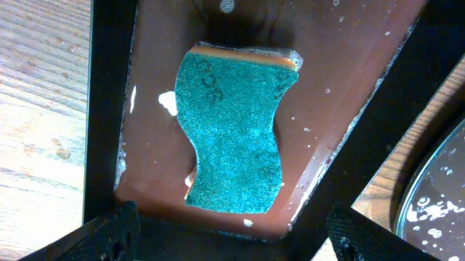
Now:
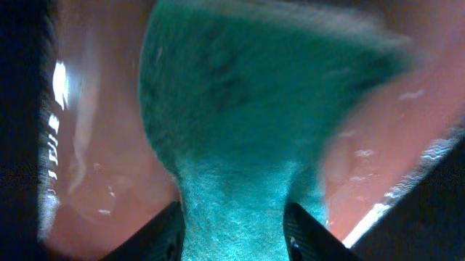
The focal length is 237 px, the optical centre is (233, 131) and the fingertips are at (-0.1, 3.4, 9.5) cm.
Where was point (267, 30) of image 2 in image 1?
[229, 66]
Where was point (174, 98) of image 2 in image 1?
[190, 100]
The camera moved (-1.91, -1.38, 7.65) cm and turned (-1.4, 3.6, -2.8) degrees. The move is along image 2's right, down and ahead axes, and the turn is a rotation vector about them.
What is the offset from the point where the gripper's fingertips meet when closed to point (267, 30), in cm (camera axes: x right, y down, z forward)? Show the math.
Same point in image 1: (229, 66)
Lens distortion: small
With the camera's turn undone = (229, 66) rotated by (1.4, -3.6, 2.8) degrees = (217, 59)
Disparity in x = 217 - 267 = -50 px
Pixels from centre = 217 - 233 = -16 px
Depth = (focal length * move right - pixels from centre * move ahead) / disparity = (237 * (-1.91) - (-16) * 7.65) / (-50) = (-452.67 - (-122.4)) / (-50) = -330.27 / (-50) = 6.6 cm
Right of the camera = (x - centre x) * depth / focal length = (267 - 233) * 6.6 / 237 = 0.9 cm
Down from the camera = (y - centre y) * depth / focal length = (30 - 131) * 6.6 / 237 = -2.8 cm
From the fingertips = (right, down, depth) - fingertips = (0.9, -2.8, 6.6) - (-0.1, 3.4, 9.5) = (1.0, -6.2, -2.9) cm
Would closing now pinch that exact spot? no
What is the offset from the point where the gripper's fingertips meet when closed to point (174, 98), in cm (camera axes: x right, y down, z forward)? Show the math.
Same point in image 1: (190, 100)
Lens distortion: small
With the camera's turn undone = (190, 100) rotated by (1.4, -3.6, 2.8) degrees = (176, 91)
Disparity in y = 91 - 98 = -7 px, too small to triangulate
Depth by eye ≈ 8.7 cm
Right of the camera = (x - centre x) * depth / focal length = (174 - 233) * 8.7 / 237 = -2.2 cm
Down from the camera = (y - centre y) * depth / focal length = (98 - 131) * 8.7 / 237 = -1.2 cm
From the fingertips = (right, down, depth) - fingertips = (-2.2, -1.2, 8.7) - (-0.1, 3.4, 9.5) = (-2.1, -4.6, -0.8) cm
Would closing now pinch that exact spot? no
